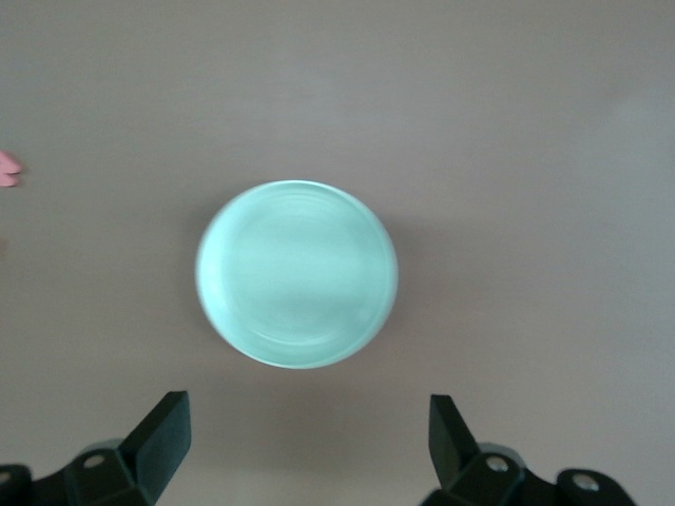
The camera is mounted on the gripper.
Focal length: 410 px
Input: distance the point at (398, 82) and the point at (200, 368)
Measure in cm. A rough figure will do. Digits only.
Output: 37
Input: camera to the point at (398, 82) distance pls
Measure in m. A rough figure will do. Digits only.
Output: 0.40
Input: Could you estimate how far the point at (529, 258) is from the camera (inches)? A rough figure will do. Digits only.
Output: 17
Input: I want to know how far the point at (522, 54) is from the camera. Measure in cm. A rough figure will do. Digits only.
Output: 40
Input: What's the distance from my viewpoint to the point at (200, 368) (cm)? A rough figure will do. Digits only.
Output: 45
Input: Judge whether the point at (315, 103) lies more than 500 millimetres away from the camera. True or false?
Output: false
